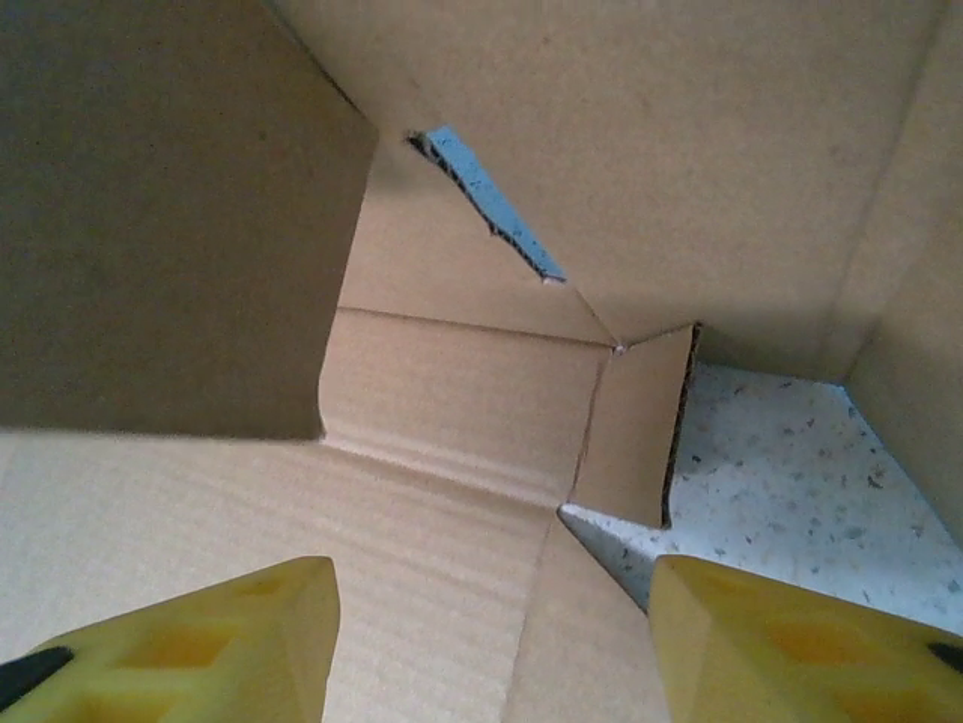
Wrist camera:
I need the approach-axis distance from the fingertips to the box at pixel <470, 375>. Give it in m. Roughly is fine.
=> 0.10 m
